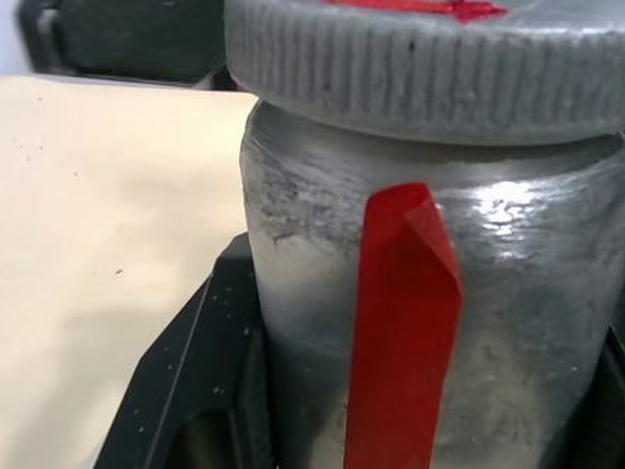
At what distance from the camera does the point at <525, 423> appear? Roughly is fine.
6 cm
Estimate the camera's range to the point at <5, 298>. Roughly is fine.
38 cm
How far off is the point at <252, 202> from whoever took this picture? Roughly is fine.
6 cm
